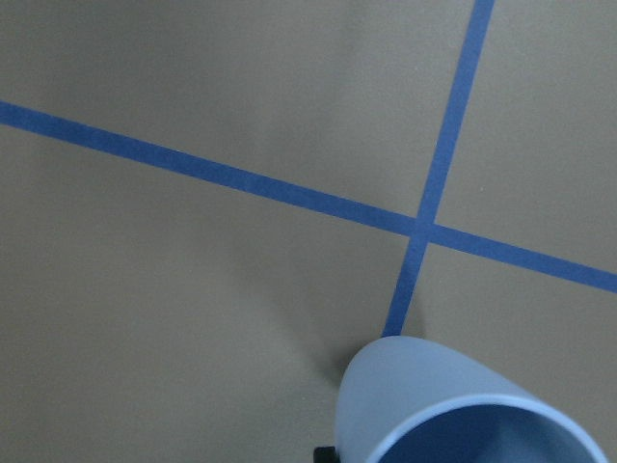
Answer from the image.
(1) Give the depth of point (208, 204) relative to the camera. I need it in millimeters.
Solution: I'd say 221 mm.
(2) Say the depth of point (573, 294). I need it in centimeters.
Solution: 24.8 cm or so.
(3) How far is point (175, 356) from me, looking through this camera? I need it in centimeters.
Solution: Its depth is about 22.7 cm.
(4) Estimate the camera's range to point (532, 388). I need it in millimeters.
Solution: Looks like 252 mm.
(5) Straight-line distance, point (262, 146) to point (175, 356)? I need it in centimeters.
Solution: 11.5 cm or so.
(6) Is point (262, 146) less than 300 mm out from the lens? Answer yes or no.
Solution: Yes.
